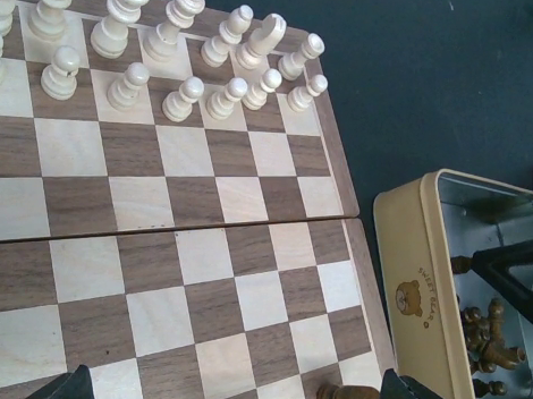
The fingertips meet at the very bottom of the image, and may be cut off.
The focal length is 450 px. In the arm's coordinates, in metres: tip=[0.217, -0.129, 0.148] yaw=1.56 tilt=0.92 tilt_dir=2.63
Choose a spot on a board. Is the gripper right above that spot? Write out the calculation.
Board: pixel (154, 230)
Going straight down, the gripper lands at: (91, 393)
Gap right in the image ≈ 0.023 m
Gap up in the image ≈ 0.079 m
Image right, in the arm's axes = (cos(yaw), sin(yaw)) = (cos(1.56), sin(1.56)) = (0.011, 1.000)
Image up, in the arm's axes = (-sin(yaw), cos(yaw)) = (-1.000, 0.011)
Move = gap right * image right + gap up * image up = 0.023 * (0.011, 1.000) + 0.079 * (-1.000, 0.011) = (-0.079, 0.024) m
Target = tip + move = (0.217, -0.129) + (-0.079, 0.024) = (0.138, -0.105) m
Distance to move = sqrt((-0.079)^2 + 0.024^2) = 0.083 m
Lined up (within 0.02 m)? 0.083 >= 0.02, so no
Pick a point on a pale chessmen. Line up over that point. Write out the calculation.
Pale chessmen: pixel (126, 15)
Going straight down, the gripper lands at: (91, 393)
Gap right in the image ≈ -0.013 m, after correcting for the viewing angle (in raw pixels, the point is right of the landing spot)
Gap up in the image ≈ 0.171 m
Image right, in the arm's axes = (cos(yaw), sin(yaw)) = (cos(1.56), sin(1.56)) = (0.011, 1.000)
Image up, in the arm's axes = (-sin(yaw), cos(yaw)) = (-1.000, 0.011)
Move = gap right * image right + gap up * image up = -0.013 * (0.011, 1.000) + 0.171 * (-1.000, 0.011) = (-0.171, -0.011) m
Target = tip + move = (0.217, -0.129) + (-0.171, -0.011) = (0.046, -0.140) m
Distance to move = sqrt((-0.171)^2 + (-0.011)^2) = 0.171 m
Lined up to begin with (within 0.02 m)? 0.171 >= 0.02, so no
